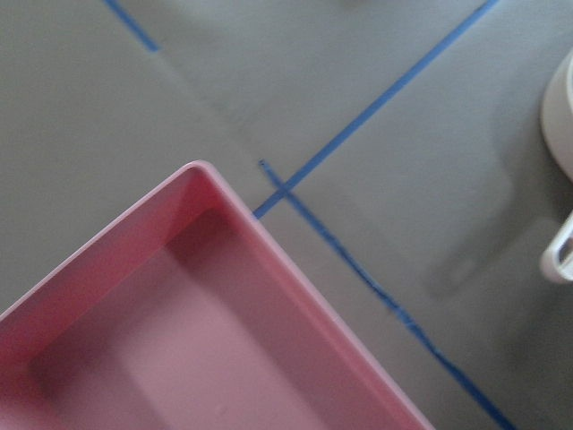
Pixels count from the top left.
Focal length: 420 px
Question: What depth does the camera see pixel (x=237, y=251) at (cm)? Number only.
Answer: 40.2

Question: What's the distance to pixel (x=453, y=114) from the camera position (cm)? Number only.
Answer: 44.2

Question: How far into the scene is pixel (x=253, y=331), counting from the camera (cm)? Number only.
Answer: 38.9

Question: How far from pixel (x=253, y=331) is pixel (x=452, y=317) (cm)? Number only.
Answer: 19.0

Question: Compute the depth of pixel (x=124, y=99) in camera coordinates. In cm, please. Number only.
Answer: 44.1

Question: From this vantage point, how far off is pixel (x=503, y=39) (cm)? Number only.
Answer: 45.8

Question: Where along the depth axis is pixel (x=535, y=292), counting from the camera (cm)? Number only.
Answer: 40.7

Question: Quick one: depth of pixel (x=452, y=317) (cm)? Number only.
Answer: 39.9

